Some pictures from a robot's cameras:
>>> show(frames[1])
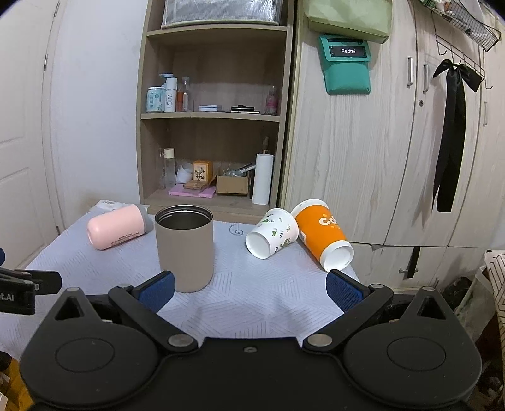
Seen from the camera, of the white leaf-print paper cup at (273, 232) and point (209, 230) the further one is the white leaf-print paper cup at (273, 232).
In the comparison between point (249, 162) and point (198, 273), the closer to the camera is point (198, 273).
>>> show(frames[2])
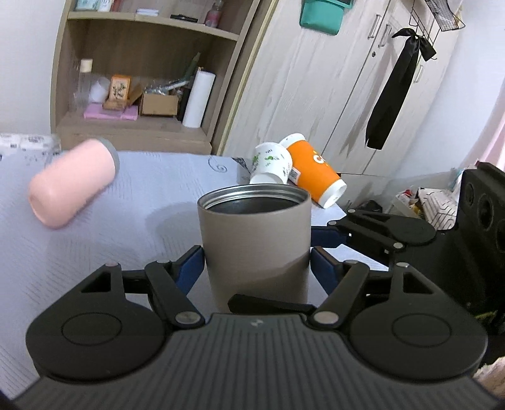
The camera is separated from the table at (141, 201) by 262 millimetres.
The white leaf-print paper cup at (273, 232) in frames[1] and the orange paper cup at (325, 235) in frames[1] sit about 88 millimetres from each other.
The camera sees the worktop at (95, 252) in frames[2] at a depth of 182 millimetres.
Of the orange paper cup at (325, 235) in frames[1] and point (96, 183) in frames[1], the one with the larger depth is point (96, 183) in frames[1].
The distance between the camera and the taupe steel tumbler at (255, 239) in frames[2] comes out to 113 millimetres.
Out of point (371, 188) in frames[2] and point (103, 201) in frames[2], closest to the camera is point (103, 201) in frames[2].
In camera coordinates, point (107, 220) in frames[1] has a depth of 358 millimetres.
